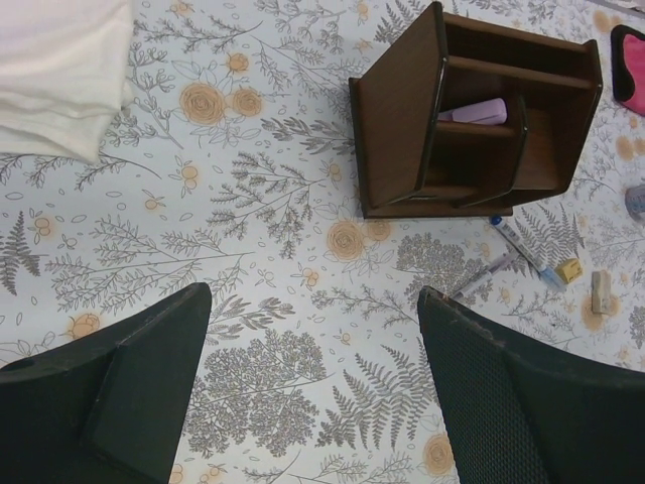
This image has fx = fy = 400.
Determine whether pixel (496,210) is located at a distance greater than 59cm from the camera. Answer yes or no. no
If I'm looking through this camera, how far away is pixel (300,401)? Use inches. 14in
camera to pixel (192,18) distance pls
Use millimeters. 360mm
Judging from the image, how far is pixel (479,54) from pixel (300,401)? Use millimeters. 344mm
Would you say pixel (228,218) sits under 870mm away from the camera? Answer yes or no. yes
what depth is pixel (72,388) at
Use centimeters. 7cm
